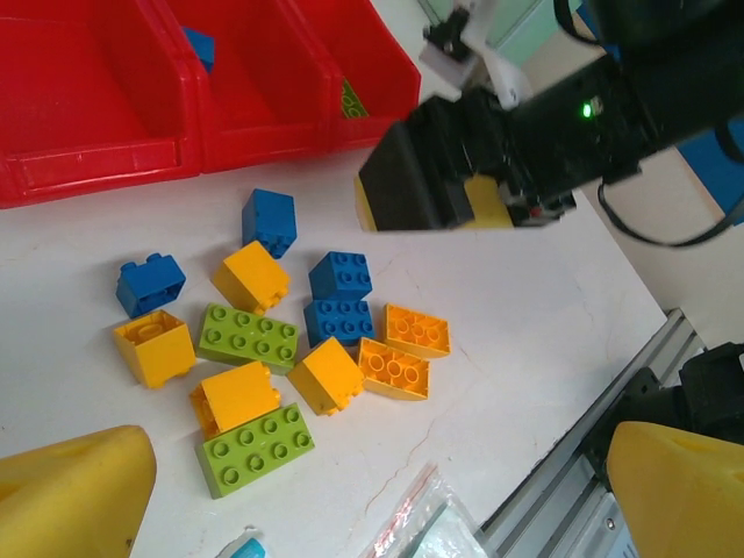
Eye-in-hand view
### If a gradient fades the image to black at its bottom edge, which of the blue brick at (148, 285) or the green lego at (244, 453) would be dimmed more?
the green lego

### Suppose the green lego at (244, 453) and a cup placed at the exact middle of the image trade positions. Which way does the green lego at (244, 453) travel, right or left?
right

